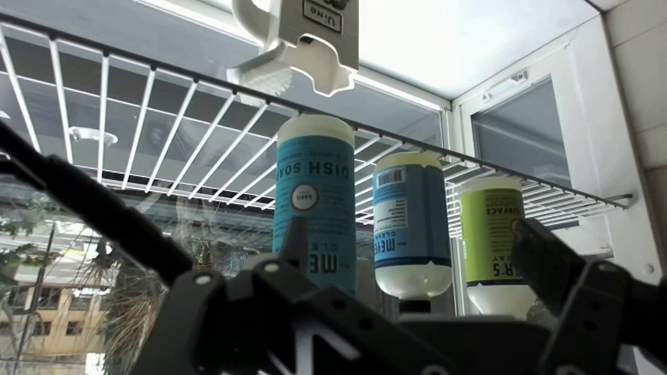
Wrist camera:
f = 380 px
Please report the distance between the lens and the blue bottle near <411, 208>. It's 32.7 centimeters away.
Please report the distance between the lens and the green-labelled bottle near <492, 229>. It's 39.5 centimeters away.
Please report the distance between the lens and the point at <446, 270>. It's 32.1 centimeters away.
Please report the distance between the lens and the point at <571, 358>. It's 7.3 centimeters away.
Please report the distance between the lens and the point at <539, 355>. It's 8.3 centimeters away.
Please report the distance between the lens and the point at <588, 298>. It's 9.4 centimeters away.
